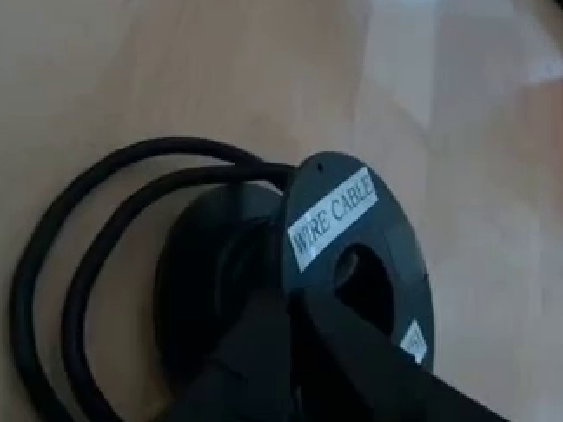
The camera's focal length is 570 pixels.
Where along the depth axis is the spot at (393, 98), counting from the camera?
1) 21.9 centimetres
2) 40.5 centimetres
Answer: 1)
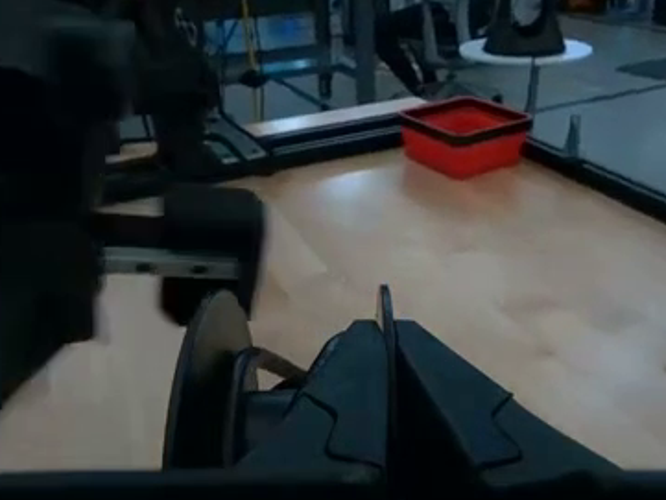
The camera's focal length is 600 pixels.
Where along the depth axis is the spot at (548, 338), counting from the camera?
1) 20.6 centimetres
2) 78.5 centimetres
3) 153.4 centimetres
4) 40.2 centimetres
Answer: 4)
